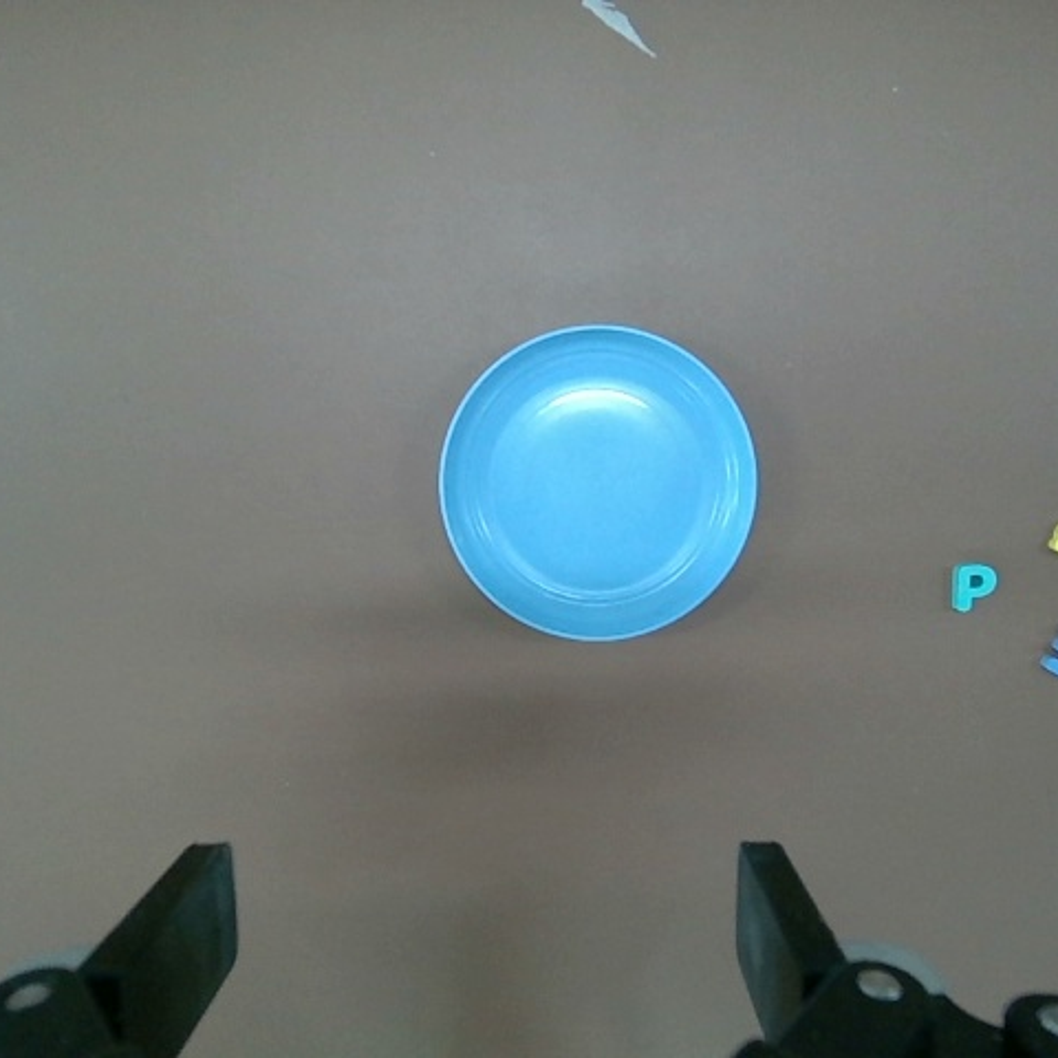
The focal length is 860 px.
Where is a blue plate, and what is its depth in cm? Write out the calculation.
Position in the image: (596, 479)
Edges: (486, 594), (709, 371)
Span in the image = √((709 - 486)² + (594 - 371)²) = 315 px
Real span ≈ 19.6 cm
Distance = focal length · real span / span in the image = 860 · 19.6 / 315 = 53.5 cm
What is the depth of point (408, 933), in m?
0.61
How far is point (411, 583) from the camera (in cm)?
56.8
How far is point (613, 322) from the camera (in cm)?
54.1
